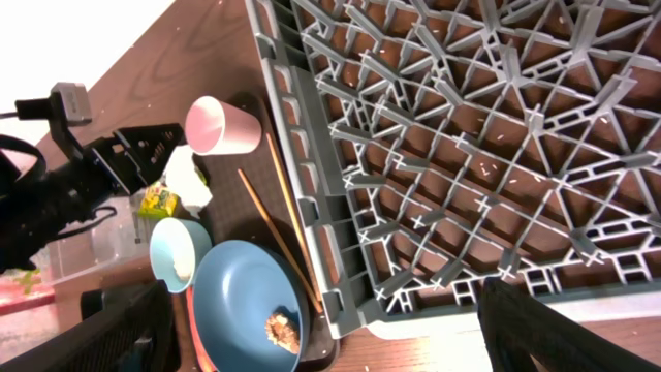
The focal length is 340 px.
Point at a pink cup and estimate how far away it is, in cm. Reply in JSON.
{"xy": [223, 129], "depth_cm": 41.6}
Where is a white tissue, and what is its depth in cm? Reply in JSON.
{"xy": [184, 182], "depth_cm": 54.8}
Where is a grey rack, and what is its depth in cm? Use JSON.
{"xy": [606, 244], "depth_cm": 28.1}
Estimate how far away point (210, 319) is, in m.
0.503
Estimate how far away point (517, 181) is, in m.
0.319
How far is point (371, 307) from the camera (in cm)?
36.8
